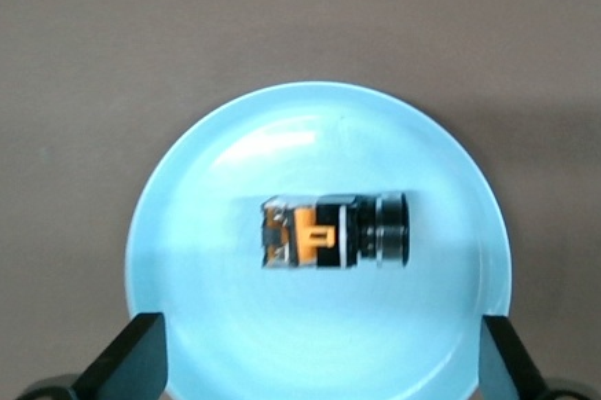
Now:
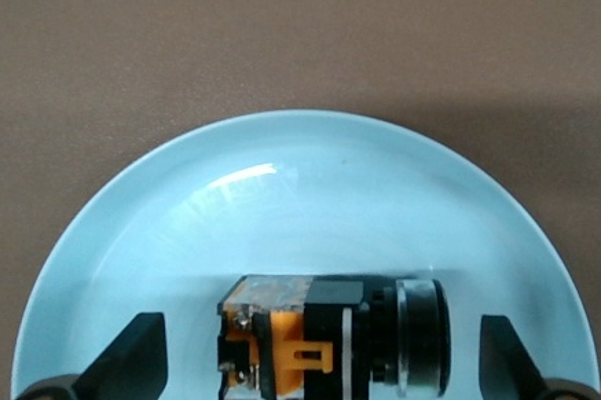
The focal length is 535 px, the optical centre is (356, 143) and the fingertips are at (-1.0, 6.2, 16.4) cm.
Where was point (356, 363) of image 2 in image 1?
[349, 241]
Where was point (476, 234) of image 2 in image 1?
[432, 166]
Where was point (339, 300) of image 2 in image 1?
[338, 201]
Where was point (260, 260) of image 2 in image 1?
[288, 185]
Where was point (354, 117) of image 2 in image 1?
[349, 86]
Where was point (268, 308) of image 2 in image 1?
[293, 207]
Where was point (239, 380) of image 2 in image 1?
[275, 253]
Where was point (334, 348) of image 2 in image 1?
[335, 230]
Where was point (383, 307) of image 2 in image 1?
[366, 209]
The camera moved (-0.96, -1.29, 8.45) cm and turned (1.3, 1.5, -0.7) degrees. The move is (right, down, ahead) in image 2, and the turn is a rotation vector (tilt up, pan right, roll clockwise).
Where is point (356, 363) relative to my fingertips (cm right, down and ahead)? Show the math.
Match in image 1: (349, 241)
Lens distortion: small
With the camera's turn undone = (349, 241) rotated by (-1.3, -1.5, 0.7) degrees = (334, 253)
Shift in y = 253 - 363 = -110 px
Pixels from centre = 253 - 143 = 110 px
Depth = (focal length · move down - pixels from centre · move ahead) / shift = (535 · (-1.29) - 110 · 8.45) / (-110) = (-690.15 - 929.5) / (-110) = -1619.65 / (-110) = 14.7 cm
Right of the camera = (x - centre x) · depth / focal length = (356 - 356) · 14.7 / 535 = 0.0 cm
Down from the camera = (y - centre y) · depth / focal length = (363 - 143) · 14.7 / 535 = 6.0 cm
Offset = (right, down, depth) - fingertips = (0.0, 6.0, 14.7) - (-1.0, 6.2, 16.4) = (1.0, -0.2, -1.7) cm
Between the fingers? yes
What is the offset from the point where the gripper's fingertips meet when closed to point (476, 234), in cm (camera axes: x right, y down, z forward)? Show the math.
Match in image 1: (432, 166)
Lens distortion: small
With the camera's turn undone = (432, 166) rotated by (-1.3, -1.5, 0.7) degrees = (417, 179)
Shift in x = 417 - 476 = -59 px
Pixels from centre = 417 - 356 = 61 px
Depth = (focal length · move right - pixels from centre · move ahead) / shift = (535 · (-0.96) - 61 · 8.45) / (-59) = (-513.6 - 515.45) / (-59) = -1029.05 / (-59) = 17.4 cm
Right of the camera = (x - centre x) · depth / focal length = (476 - 356) · 17.4 / 535 = 3.9 cm
Down from the camera = (y - centre y) · depth / focal length = (234 - 143) · 17.4 / 535 = 3.0 cm
Offset = (right, down, depth) - fingertips = (3.9, 3.0, 17.4) - (-1.0, 6.2, 16.4) = (4.9, -3.2, 1.0) cm
Between the fingers? no
